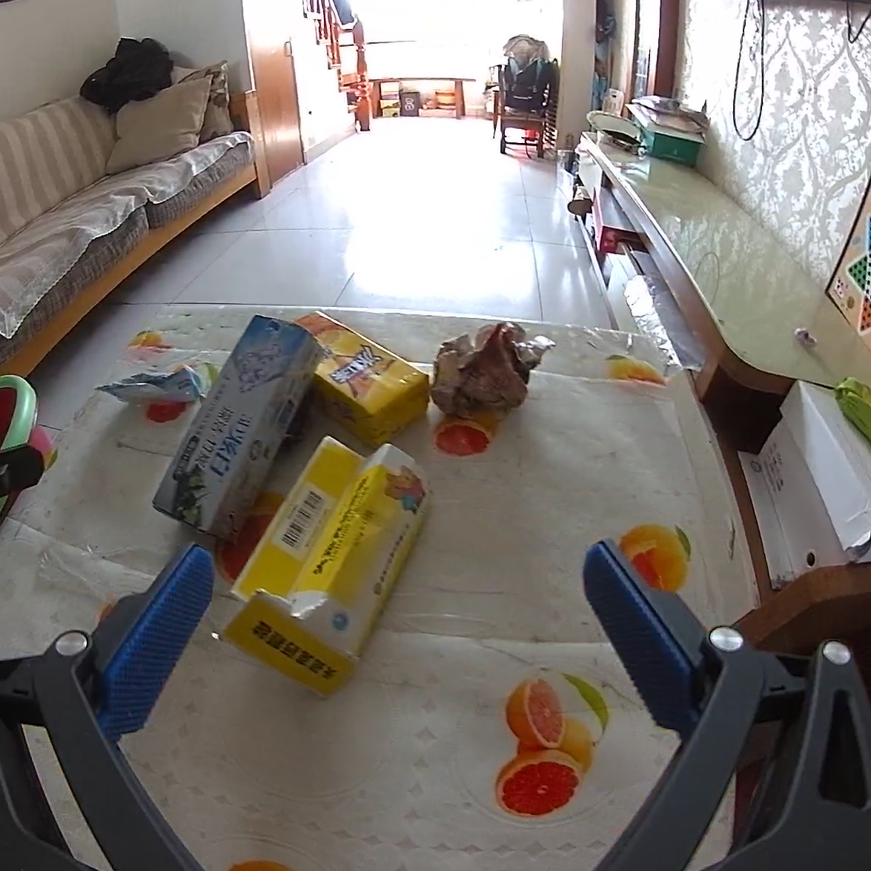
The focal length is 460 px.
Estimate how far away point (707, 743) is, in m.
0.040
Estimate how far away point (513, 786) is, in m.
0.159
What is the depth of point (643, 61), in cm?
134.2
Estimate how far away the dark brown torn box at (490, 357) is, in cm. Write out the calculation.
True size: about 7.5 cm
Opposite edges: (461, 416), (508, 323)
Size in the image = sqrt((508 - 461)^2 + (416 - 323)^2) = 104 px
Distance = focal length * true size / size in the image = 460 * 7.5 / 104 = 33.2 cm
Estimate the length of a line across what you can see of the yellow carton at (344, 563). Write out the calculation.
True size: about 7.2 cm
Opposite edges: (269, 526), (391, 587)
Size in the image = sqrt((391 - 269)^2 + (587 - 526)^2) = 136 px
